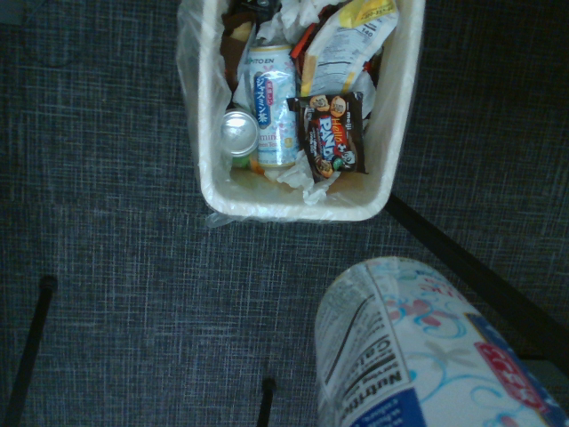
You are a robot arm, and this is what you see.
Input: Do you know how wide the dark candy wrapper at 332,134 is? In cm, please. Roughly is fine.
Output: 8
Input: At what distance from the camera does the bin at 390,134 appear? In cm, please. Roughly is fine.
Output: 59
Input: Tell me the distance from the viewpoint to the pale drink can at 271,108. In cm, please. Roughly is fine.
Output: 62
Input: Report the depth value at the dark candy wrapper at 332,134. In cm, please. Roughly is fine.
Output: 63
